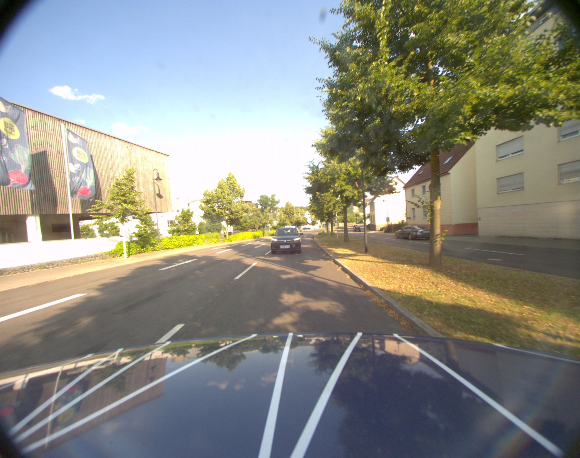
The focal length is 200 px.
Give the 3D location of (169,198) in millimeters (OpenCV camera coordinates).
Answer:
(-11527, -3143, 19363)

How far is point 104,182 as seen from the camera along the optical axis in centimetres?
1439

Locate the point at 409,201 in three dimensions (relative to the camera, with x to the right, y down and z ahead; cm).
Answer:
(1732, -433, 2971)

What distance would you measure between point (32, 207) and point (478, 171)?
32039mm

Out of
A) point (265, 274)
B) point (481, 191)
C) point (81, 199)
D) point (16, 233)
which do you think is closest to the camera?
point (265, 274)

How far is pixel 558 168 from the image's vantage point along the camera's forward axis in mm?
12782

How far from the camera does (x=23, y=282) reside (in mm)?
7526

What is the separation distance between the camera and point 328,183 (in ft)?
57.1

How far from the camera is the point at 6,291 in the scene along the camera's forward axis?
20.9 feet

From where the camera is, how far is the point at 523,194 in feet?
48.4

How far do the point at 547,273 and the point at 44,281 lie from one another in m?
17.1

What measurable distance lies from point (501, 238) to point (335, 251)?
14.8 m

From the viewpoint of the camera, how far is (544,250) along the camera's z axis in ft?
36.4

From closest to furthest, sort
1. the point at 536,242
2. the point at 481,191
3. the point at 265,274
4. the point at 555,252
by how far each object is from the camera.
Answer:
the point at 265,274 < the point at 555,252 < the point at 536,242 < the point at 481,191

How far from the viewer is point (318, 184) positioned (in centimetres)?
1636

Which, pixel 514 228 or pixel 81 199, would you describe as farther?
pixel 514 228

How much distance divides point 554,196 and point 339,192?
1356 cm

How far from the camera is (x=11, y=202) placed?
1055 centimetres

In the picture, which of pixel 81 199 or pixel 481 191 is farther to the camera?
pixel 481 191

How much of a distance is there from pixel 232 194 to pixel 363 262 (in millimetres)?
22554

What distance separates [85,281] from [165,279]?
10.1 feet

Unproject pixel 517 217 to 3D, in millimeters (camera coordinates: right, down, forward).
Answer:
(16965, -1026, 15242)
